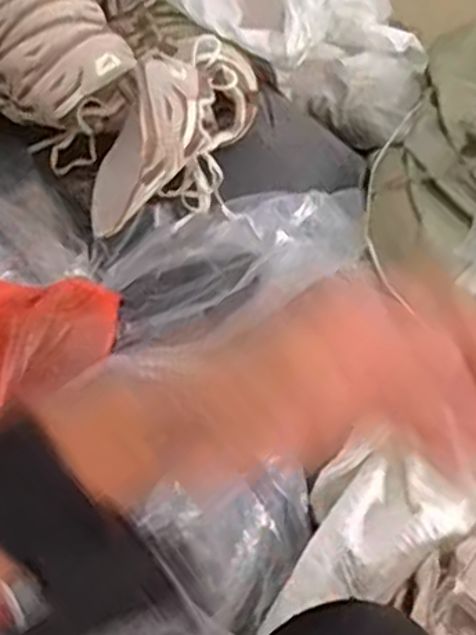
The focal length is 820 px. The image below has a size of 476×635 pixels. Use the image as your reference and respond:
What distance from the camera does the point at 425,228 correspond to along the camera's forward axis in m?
1.096

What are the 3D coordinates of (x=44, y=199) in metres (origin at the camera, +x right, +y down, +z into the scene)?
(-0.258, -0.157, 1.083)

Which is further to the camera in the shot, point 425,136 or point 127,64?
point 425,136

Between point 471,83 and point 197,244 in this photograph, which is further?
point 471,83

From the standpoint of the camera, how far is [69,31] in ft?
3.277

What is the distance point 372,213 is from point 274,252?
172 mm

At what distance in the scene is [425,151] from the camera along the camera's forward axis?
3.822ft

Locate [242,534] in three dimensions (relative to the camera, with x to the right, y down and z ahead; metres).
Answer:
(0.004, 0.202, 0.763)

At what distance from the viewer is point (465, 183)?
1102 millimetres

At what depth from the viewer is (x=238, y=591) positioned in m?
0.753

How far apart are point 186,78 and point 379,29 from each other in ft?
1.593

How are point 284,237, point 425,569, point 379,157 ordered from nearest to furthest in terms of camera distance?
point 425,569 → point 284,237 → point 379,157

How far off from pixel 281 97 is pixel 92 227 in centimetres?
42.9

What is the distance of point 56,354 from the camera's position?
1.027m

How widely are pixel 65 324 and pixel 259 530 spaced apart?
1.276ft

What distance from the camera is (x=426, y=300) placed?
103.6cm

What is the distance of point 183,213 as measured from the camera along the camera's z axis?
1.095m

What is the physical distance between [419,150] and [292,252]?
0.827 feet

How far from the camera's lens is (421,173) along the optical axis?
3.774 feet

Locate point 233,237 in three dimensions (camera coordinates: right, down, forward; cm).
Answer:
(-0.7, -10.6, 107.5)

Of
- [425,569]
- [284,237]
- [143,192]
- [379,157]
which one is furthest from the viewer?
[379,157]

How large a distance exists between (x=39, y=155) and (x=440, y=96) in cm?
59.0

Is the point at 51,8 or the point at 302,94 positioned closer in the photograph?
the point at 51,8
